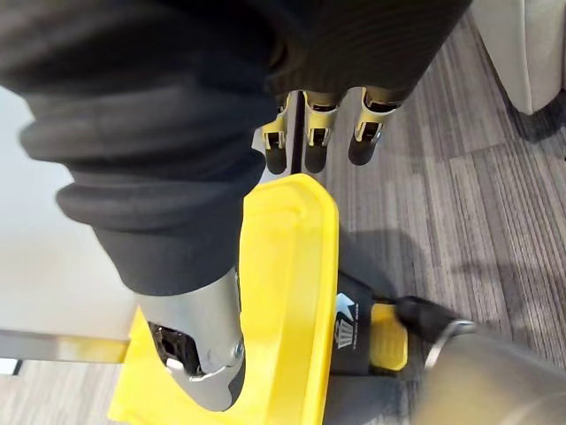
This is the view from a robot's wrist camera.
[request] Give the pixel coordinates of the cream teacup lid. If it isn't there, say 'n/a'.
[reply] n/a
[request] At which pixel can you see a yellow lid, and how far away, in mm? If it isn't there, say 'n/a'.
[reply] 283,291, 277 millimeters
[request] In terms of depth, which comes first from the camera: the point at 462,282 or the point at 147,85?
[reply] point at 147,85
